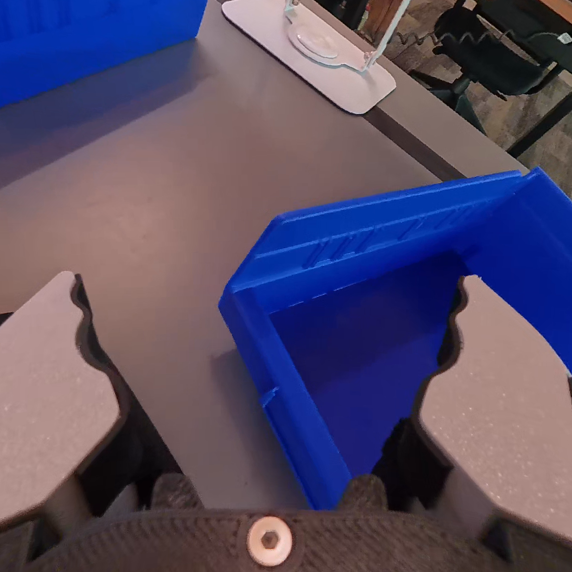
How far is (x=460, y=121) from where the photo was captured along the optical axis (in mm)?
574

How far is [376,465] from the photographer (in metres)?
0.244

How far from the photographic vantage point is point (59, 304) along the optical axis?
0.097m

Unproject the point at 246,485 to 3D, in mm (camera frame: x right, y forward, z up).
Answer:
(-23, 209, -112)

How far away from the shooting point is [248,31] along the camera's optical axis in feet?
1.492

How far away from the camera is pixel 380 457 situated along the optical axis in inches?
9.75

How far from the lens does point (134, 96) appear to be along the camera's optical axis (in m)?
0.327

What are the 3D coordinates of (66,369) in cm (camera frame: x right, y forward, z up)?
(-4.7, 7.8, -1.8)

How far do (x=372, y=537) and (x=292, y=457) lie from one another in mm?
155

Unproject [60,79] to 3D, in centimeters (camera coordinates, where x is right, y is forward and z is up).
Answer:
(-18.3, 29.1, 16.6)

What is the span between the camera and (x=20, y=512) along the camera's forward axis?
5.5 cm

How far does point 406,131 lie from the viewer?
49.3 centimetres

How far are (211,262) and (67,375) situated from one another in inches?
7.87

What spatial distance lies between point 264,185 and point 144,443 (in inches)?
9.22

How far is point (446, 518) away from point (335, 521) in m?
0.026

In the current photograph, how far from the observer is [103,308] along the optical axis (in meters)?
0.225
